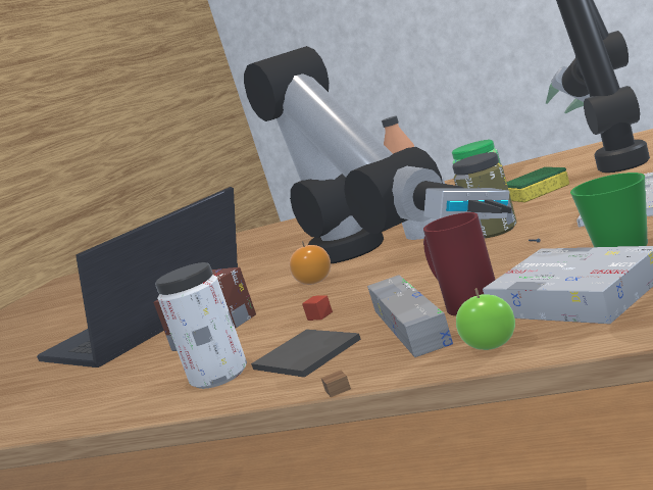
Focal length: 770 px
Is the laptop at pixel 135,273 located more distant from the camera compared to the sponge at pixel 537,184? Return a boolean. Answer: false
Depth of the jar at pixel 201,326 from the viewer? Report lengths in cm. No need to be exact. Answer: Roughly 91 cm from the viewpoint.
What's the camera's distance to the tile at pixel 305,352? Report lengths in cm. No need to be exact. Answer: Roughly 93 cm from the viewpoint.
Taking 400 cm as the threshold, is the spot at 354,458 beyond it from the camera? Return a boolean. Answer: false
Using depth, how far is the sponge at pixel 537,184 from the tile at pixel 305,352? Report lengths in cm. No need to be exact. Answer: 61 cm
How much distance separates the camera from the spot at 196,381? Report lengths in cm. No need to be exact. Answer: Its depth is about 93 cm.
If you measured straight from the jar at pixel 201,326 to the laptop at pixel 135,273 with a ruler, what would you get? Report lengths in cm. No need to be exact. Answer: approx 29 cm
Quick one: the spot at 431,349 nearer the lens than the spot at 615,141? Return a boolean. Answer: true
